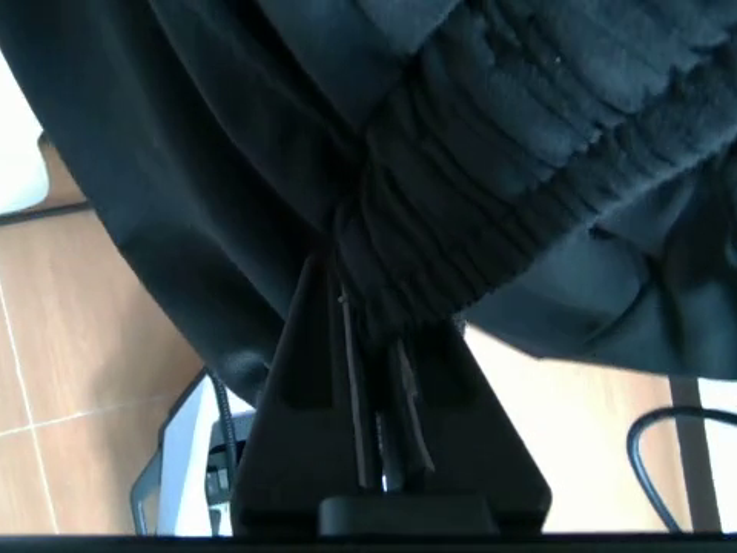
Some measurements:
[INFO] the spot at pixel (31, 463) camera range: 101.3 cm.
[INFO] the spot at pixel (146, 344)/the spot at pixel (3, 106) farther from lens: The spot at pixel (146, 344).
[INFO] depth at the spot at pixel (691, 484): 147.0 cm.
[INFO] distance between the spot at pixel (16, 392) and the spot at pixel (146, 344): 28.7 cm.
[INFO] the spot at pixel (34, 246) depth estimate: 104.8 cm.
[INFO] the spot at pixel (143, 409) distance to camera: 108.9 cm.
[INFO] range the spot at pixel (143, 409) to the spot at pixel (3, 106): 71.9 cm.
